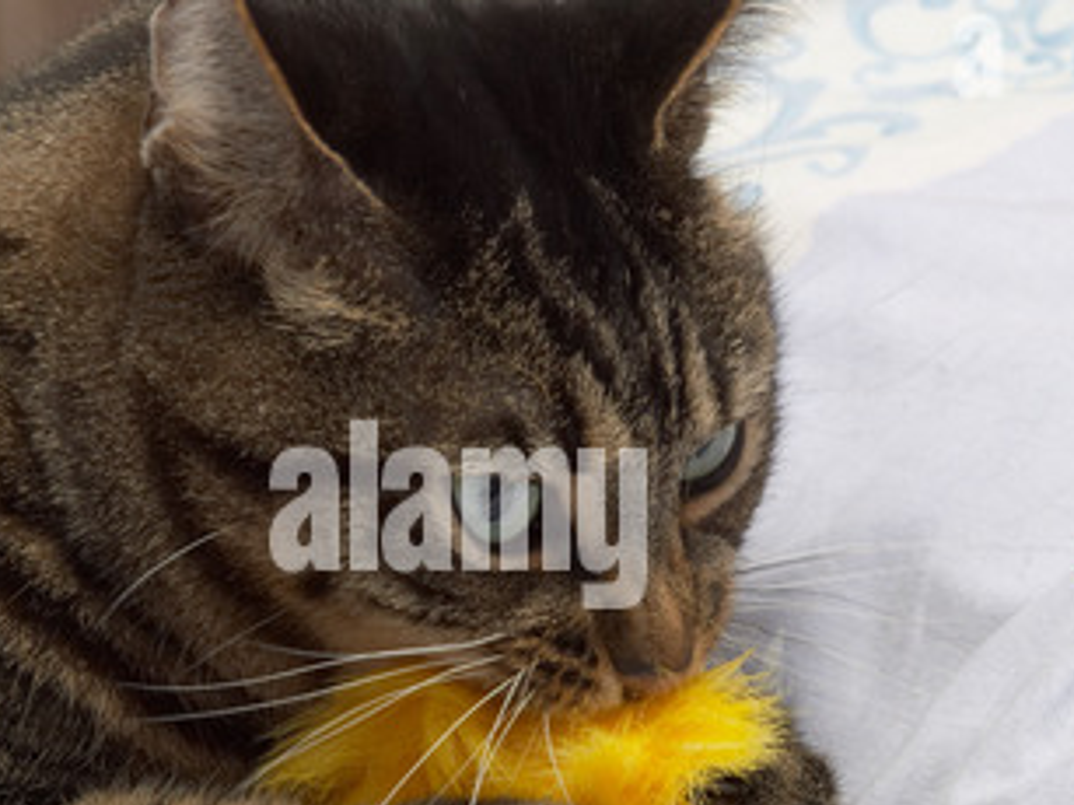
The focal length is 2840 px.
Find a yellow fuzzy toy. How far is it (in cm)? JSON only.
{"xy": [533, 754], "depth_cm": 50.0}
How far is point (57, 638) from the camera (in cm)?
50.1
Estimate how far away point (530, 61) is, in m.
0.504
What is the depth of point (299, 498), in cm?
48.3
